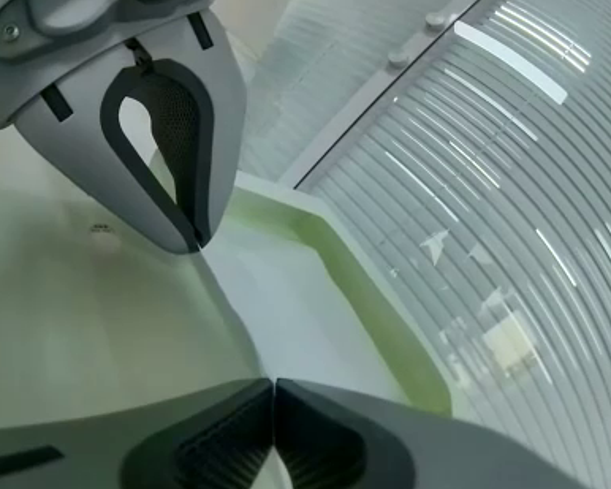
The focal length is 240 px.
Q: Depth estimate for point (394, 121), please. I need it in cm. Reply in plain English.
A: 32.4 cm.
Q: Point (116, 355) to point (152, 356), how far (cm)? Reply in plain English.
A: Close to 2.1 cm.
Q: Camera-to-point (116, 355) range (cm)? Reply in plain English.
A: Close to 10.0 cm.
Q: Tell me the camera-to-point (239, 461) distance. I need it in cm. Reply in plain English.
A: 6.6 cm or so.
